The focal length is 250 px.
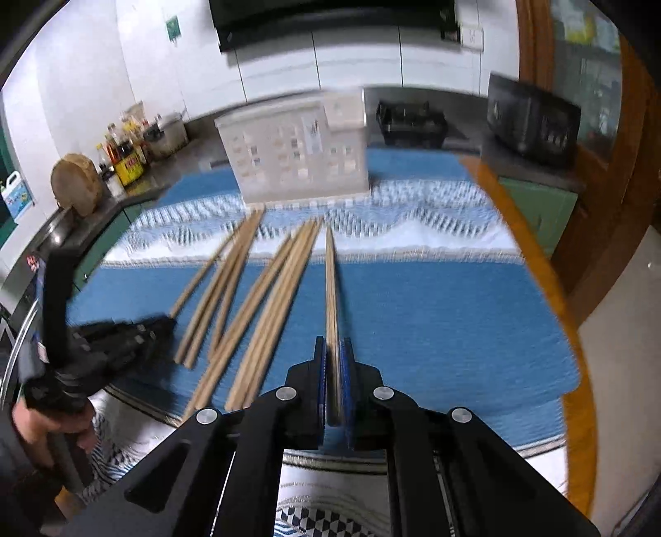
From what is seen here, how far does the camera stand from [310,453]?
0.146 meters

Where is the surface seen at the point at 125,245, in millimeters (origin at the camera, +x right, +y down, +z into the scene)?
(-384, -66, 363)

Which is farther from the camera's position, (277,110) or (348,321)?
(277,110)

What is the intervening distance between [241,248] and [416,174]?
29.7 centimetres

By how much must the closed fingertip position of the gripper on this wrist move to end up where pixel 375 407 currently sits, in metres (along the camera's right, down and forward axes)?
(0.014, 0.004, -0.056)

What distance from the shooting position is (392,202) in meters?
0.319

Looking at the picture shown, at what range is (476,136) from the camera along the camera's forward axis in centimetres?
59.6

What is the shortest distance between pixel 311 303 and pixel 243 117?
238 mm

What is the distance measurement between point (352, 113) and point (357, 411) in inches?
13.57

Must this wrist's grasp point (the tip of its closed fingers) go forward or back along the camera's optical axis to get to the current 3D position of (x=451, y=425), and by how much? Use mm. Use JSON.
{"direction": "back", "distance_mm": 71}

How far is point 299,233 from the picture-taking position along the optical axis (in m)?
0.295

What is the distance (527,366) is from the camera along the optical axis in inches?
5.98

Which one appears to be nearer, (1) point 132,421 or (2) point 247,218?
(1) point 132,421

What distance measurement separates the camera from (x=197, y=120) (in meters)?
0.899

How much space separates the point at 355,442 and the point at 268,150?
0.321 metres

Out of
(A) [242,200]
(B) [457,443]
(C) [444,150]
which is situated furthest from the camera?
(C) [444,150]

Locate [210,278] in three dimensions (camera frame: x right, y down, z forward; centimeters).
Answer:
(-13.7, -0.3, 27.0)

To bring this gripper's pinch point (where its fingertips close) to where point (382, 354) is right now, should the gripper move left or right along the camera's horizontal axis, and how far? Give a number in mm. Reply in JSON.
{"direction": "right", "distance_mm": 39}

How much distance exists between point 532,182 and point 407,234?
51.1 cm

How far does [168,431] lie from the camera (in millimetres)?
160

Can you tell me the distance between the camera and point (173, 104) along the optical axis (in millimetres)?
837

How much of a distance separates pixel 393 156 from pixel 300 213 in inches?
9.84

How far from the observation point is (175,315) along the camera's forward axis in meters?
0.238

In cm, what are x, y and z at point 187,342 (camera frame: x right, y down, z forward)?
(-13.5, 5.9, 21.1)

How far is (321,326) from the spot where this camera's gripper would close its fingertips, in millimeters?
83

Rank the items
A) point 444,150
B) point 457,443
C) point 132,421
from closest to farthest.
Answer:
point 457,443
point 132,421
point 444,150

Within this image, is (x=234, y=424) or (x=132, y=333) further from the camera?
(x=132, y=333)
